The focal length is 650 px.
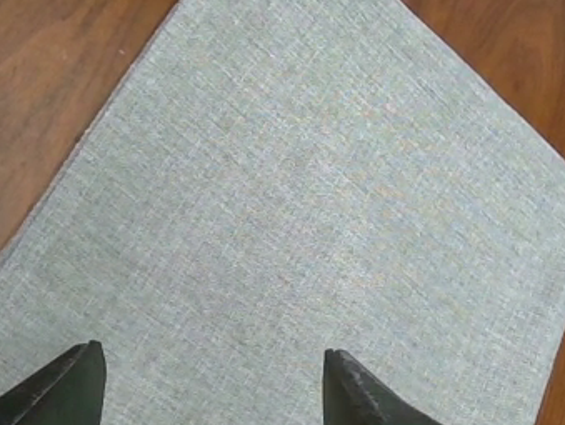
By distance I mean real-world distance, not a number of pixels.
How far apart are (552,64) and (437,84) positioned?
9.7 cm

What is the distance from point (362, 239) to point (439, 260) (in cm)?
4.5

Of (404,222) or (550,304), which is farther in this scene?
(550,304)

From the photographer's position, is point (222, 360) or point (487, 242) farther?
point (487, 242)

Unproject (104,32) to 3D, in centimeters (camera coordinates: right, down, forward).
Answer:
(-7.2, -7.3, 26.3)

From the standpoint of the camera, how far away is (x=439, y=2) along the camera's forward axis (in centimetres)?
35.6

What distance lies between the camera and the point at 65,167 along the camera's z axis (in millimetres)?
245

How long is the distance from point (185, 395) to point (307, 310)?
6.4cm

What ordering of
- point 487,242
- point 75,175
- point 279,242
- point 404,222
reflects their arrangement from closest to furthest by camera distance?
point 75,175, point 279,242, point 404,222, point 487,242

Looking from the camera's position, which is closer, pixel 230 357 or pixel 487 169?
pixel 230 357

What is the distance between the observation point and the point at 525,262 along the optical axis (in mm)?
344

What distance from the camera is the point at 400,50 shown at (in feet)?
1.092

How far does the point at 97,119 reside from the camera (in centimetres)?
25.4

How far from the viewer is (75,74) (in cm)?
25.5

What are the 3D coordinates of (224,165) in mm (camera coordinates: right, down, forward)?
(-25, -20, 277)

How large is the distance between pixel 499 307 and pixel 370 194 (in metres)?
0.092

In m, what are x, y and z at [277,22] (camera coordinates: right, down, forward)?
(-0.003, -0.086, 0.303)

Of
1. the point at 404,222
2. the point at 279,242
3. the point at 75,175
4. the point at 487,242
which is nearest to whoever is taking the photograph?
the point at 75,175

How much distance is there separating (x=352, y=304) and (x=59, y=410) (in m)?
0.195

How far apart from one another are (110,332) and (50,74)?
10.2 cm

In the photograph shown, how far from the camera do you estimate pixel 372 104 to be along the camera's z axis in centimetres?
31.6

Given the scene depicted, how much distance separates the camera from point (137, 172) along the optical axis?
0.258 metres

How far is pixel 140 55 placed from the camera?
10.55 inches
